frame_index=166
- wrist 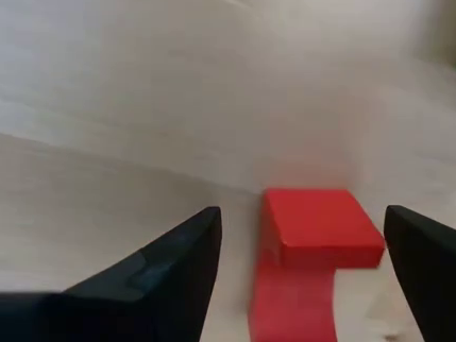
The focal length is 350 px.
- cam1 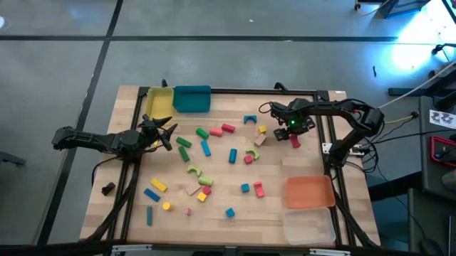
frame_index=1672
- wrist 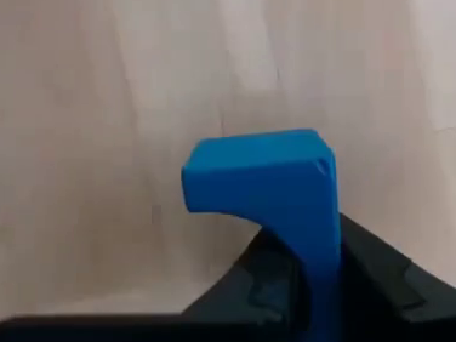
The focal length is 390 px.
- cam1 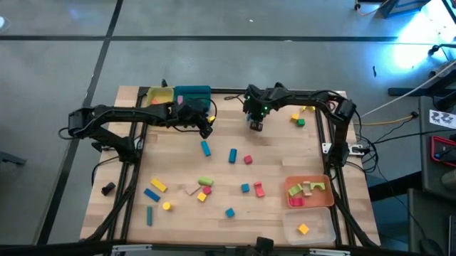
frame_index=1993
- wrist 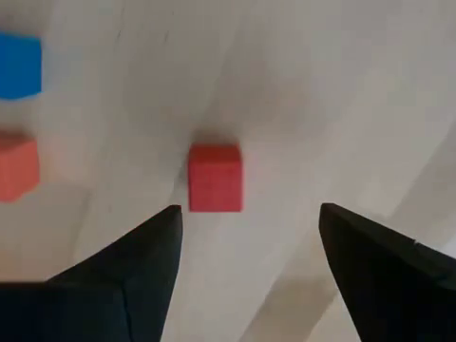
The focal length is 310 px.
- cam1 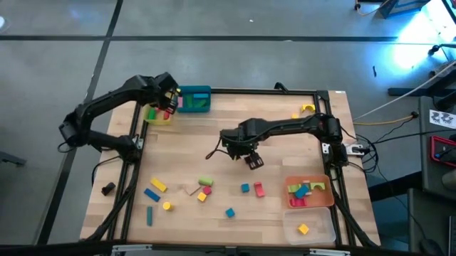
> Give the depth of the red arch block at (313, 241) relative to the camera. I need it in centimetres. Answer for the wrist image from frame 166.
9.2 centimetres
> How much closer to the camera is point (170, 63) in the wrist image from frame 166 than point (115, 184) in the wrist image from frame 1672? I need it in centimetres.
3.4 centimetres
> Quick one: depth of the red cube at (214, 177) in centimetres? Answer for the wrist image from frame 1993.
16.3 centimetres
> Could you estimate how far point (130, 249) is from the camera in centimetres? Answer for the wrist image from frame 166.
12.7 centimetres
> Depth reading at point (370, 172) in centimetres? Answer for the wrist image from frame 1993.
19.8 centimetres
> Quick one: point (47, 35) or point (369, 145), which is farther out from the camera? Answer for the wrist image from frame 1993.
Point (369, 145)
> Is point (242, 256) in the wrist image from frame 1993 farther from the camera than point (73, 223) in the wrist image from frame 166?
Yes
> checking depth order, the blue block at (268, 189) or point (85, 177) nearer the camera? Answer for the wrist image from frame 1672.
The blue block at (268, 189)
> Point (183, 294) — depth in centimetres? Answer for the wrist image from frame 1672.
13.5 centimetres
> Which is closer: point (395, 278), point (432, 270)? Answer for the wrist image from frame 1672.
Point (395, 278)
